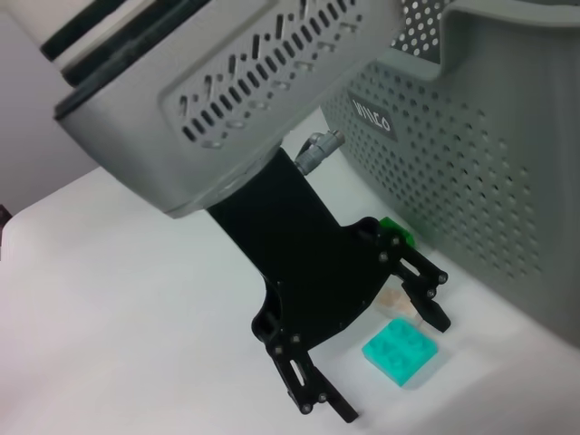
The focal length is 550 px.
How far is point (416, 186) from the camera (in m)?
0.332
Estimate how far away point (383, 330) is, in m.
0.331
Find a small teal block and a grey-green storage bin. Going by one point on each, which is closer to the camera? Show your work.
Small teal block: at (400, 349), depth: about 31.8 cm
Grey-green storage bin: at (464, 140), depth: about 24.9 cm
Depths: 24.9 < 31.8
Closer: grey-green storage bin
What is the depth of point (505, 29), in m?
0.178
